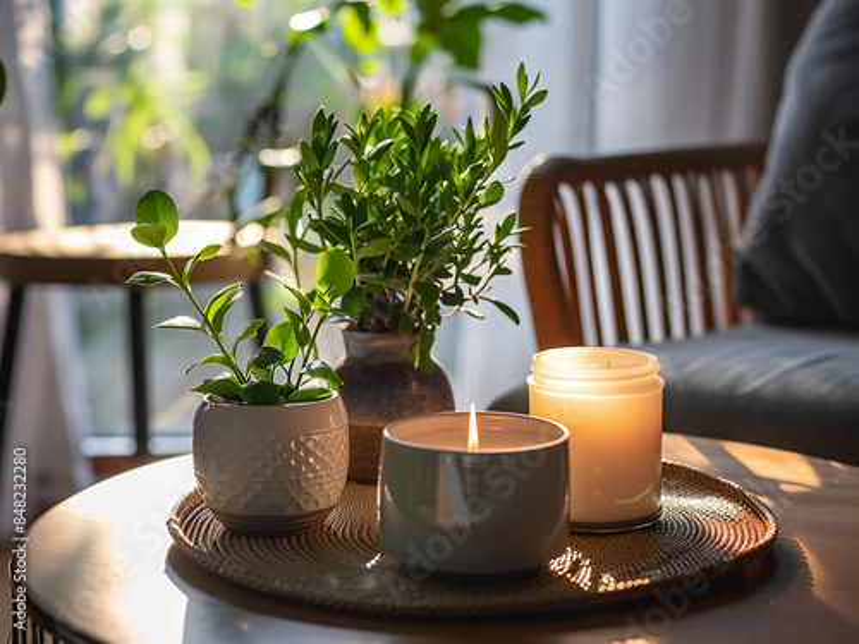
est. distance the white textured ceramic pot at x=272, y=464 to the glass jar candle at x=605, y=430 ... 18.7cm.
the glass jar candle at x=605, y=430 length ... 10.4cm.
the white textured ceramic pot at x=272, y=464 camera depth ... 90.9cm.
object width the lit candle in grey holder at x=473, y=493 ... 9.5cm.
